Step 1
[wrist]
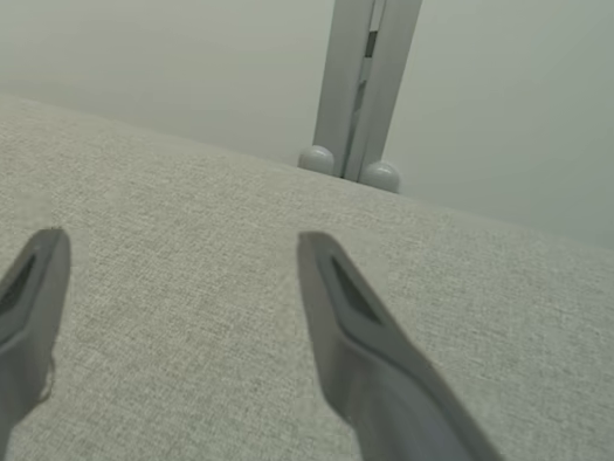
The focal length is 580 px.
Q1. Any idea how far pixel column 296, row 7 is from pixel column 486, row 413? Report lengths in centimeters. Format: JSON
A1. {"value_cm": 47}

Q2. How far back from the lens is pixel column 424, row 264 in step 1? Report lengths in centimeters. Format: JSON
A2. {"value_cm": 29}

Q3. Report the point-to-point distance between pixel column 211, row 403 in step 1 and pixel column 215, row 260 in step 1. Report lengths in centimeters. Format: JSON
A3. {"value_cm": 8}

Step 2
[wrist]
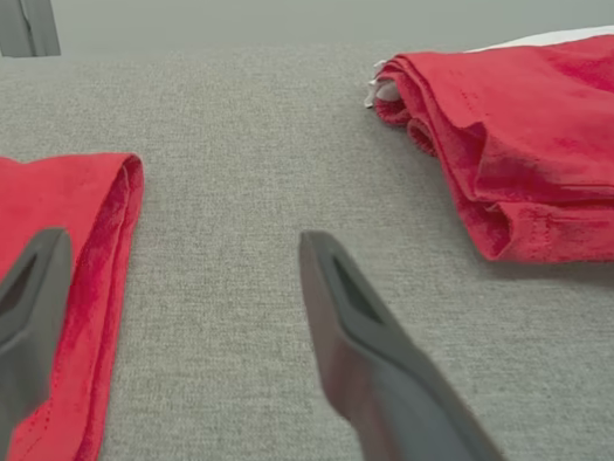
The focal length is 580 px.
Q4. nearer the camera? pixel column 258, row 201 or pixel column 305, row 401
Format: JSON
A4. {"value": "pixel column 305, row 401"}

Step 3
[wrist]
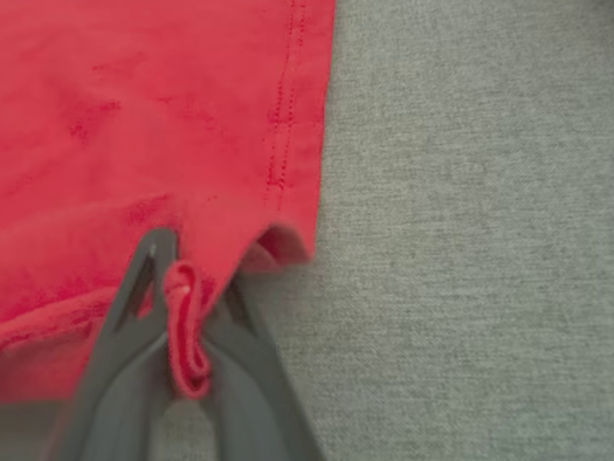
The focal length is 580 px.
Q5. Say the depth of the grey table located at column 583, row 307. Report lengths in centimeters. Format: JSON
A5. {"value_cm": 18}

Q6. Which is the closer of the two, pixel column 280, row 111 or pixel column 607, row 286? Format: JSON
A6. {"value": "pixel column 607, row 286"}

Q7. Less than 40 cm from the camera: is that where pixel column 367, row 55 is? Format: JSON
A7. {"value": true}

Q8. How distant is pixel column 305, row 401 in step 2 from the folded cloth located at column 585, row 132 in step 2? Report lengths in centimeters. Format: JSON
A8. {"value_cm": 14}

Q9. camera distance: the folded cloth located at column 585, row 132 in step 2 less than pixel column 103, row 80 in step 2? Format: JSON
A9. {"value": true}

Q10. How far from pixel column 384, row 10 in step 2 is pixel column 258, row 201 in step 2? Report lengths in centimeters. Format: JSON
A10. {"value_cm": 53}

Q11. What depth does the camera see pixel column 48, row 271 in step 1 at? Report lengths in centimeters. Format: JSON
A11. {"value_cm": 9}

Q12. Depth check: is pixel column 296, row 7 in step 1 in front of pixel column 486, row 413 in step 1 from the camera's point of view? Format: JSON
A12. {"value": false}

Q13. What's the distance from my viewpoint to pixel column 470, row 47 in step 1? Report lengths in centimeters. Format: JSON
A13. {"value_cm": 57}

